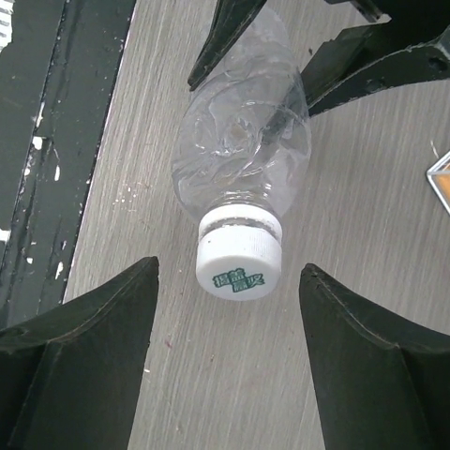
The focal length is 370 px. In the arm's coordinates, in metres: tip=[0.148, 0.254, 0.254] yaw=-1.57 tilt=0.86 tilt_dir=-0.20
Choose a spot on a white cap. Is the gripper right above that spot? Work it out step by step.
White cap: pixel (239, 257)
Where the gripper would land: (227, 268)
Error right in the picture ≈ -0.003 m
Error up in the picture ≈ 0.008 m
Picture right, in the arm's axes = (cos(yaw), sin(yaw)) = (cos(-1.57), sin(-1.57)) = (0.001, -1.000)
Picture up, in the arm's axes = (-sin(yaw), cos(yaw)) = (1.000, 0.001)
Move = error right × picture right + error up × picture up = -0.003 × (0.001, -1.000) + 0.008 × (1.000, 0.001) = (0.008, 0.003) m
Target = tip + move = (0.148, 0.254) + (0.008, 0.003) = (0.156, 0.257) m
Distance to move = √(0.008² + 0.003²) = 0.009 m
Lined up (within 0.02 m)? 0.009 < 0.02, so yes
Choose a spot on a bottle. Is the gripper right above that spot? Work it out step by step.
Bottle: pixel (244, 145)
Where the gripper would land: (227, 268)
Error right in the picture ≈ 0.006 m
Error up in the picture ≈ 0.050 m
Picture right, in the arm's axes = (cos(yaw), sin(yaw)) = (cos(-1.57), sin(-1.57)) = (0.001, -1.000)
Picture up, in the arm's axes = (-sin(yaw), cos(yaw)) = (1.000, 0.001)
Move = error right × picture right + error up × picture up = 0.006 × (0.001, -1.000) + 0.050 × (1.000, 0.001) = (0.050, -0.006) m
Target = tip + move = (0.148, 0.254) + (0.050, -0.006) = (0.198, 0.248) m
Distance to move = √(0.050² + (-0.006)²) = 0.050 m
Lined up (within 0.02 m)? 0.050 ≥ 0.02, so no
